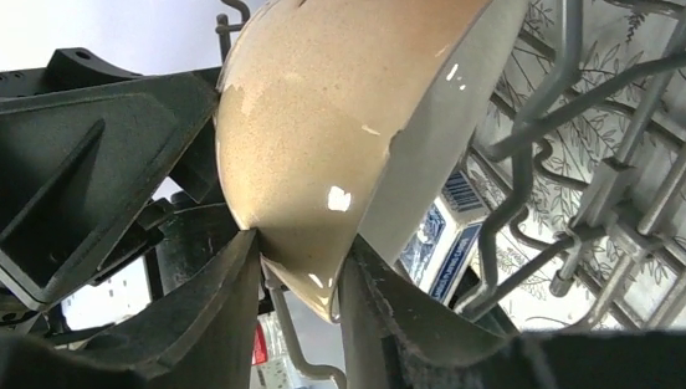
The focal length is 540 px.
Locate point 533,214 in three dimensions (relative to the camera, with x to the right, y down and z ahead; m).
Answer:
(0.071, 0.007, 0.207)

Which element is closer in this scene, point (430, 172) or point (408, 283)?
point (408, 283)

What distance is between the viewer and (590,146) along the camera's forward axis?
17.3 centimetres

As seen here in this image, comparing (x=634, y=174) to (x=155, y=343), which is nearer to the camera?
(x=155, y=343)

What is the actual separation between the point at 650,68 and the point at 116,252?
18.1 cm

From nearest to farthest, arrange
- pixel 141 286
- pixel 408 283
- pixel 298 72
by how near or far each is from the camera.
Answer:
pixel 408 283 → pixel 298 72 → pixel 141 286

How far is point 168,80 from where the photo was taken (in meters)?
0.149

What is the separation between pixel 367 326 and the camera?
8.1 cm

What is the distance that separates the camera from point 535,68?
19.1cm

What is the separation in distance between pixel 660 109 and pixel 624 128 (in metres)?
0.014

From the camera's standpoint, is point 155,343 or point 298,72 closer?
point 155,343

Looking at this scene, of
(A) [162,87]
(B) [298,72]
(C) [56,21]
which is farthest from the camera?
(C) [56,21]

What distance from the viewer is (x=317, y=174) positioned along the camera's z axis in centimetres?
12.4

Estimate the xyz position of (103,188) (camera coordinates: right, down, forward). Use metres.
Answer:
(-0.073, -0.002, 0.158)

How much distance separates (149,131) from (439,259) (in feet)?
0.481

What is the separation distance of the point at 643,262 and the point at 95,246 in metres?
0.161

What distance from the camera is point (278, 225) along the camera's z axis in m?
0.134

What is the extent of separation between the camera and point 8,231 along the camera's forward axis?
154 millimetres

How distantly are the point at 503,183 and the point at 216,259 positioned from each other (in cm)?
13.8

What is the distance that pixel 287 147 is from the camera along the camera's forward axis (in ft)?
0.415

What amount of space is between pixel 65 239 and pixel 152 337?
4.29 inches

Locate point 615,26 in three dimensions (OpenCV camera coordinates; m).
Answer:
(0.077, -0.047, 0.155)

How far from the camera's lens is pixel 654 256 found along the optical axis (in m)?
0.159
